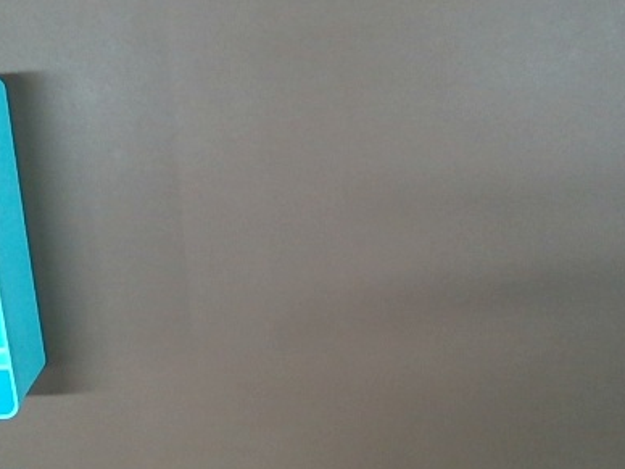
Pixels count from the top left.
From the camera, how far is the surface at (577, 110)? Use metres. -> Around 0.628 m.
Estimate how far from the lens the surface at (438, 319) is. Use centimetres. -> Looks like 65.6 cm.
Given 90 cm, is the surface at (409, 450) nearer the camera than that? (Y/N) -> Y
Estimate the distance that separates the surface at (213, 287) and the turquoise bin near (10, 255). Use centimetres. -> Close to 20.0 cm.
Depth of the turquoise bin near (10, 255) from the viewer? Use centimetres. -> 57.5 cm, roughly.
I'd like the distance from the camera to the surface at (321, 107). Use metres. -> I'd estimate 0.612 m.
